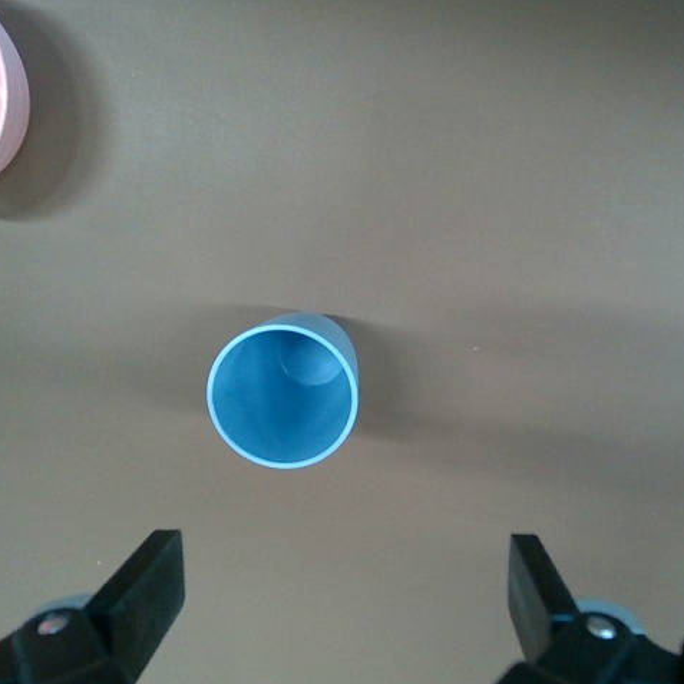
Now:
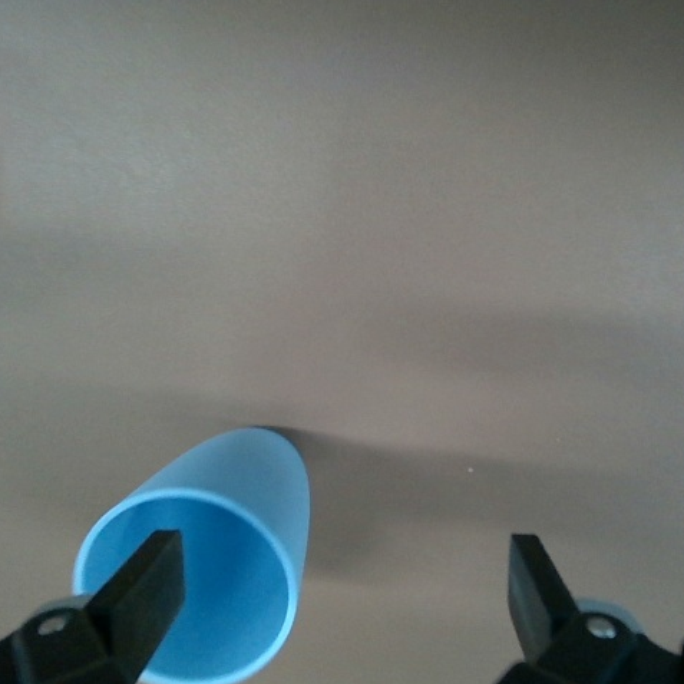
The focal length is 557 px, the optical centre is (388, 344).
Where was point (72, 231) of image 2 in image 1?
[174, 163]
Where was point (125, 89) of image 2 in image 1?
[215, 53]
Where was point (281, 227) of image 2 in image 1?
[333, 159]
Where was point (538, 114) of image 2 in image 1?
[527, 71]
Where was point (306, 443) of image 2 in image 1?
[350, 327]
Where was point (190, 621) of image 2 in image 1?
[276, 437]
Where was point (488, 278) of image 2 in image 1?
[489, 198]
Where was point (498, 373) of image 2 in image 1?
[496, 272]
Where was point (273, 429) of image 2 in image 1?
[325, 315]
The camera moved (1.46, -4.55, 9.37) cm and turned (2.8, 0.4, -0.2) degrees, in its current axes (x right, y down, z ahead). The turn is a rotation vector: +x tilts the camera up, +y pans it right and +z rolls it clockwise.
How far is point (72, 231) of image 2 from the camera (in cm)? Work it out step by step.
Match in image 1: (174, 163)
Lens distortion: small
With the camera's turn undone = (174, 163) rotated by (-2.8, -0.4, 0.2) degrees = (173, 191)
Disparity in x = 173 - 72 = 101 px
Pixels from centre = 173 - 388 = -215 px
Depth = (focal length * move right - pixels from centre * move ahead) / disparity = (557 * 1.46 - (-215) * 9.37) / 101 = (813.22 - (-2014.55)) / 101 = 2827.77 / 101 = 28.0 cm
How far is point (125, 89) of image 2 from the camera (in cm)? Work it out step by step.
Match in image 1: (215, 53)
Lens distortion: small
With the camera's turn undone = (215, 53) rotated by (-2.8, -0.4, 0.2) degrees = (216, 86)
Disparity in x = 216 - 125 = 91 px
Pixels from centre = 216 - 388 = -172 px
Depth = (focal length * move right - pixels from centre * move ahead) / disparity = (557 * 1.46 - (-172) * 9.37) / 91 = (813.22 - (-1611.64)) / 91 = 2424.86 / 91 = 26.6 cm
